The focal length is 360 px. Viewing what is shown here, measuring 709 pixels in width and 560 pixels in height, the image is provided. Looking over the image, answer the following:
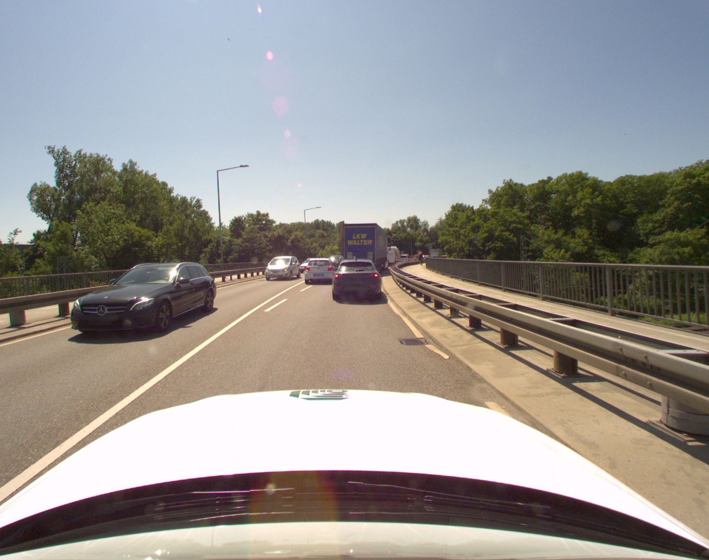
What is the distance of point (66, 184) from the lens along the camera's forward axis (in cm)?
6362

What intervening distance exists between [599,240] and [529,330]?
84.1 meters

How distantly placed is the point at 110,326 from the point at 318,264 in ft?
48.7

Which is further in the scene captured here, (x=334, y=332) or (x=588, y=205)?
(x=588, y=205)

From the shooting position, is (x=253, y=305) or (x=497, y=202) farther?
(x=497, y=202)

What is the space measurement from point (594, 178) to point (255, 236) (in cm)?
6518

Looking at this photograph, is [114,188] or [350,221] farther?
[114,188]

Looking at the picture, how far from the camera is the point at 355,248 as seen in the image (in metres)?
27.5

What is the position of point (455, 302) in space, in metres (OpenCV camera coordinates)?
(1.86, 0.41, 7.10)

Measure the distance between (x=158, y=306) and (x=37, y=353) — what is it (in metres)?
2.13

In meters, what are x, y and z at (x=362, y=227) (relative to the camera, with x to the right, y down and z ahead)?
(0.47, -4.04, 27.41)

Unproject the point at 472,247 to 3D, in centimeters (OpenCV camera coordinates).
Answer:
(1879, -531, 6031)

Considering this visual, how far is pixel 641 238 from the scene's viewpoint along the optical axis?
70303mm

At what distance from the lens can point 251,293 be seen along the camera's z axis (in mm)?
14961

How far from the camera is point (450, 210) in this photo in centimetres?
7750

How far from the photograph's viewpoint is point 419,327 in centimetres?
770

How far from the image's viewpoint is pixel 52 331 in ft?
23.7

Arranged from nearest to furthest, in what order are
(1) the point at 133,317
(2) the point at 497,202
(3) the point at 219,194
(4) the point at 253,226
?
(1) the point at 133,317, (3) the point at 219,194, (4) the point at 253,226, (2) the point at 497,202

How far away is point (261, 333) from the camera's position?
730 centimetres

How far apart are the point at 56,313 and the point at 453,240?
6206 centimetres

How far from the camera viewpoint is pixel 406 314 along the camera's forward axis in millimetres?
9464

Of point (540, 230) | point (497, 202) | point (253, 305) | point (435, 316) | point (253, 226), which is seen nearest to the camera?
point (435, 316)

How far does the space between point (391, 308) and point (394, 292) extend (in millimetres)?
3941
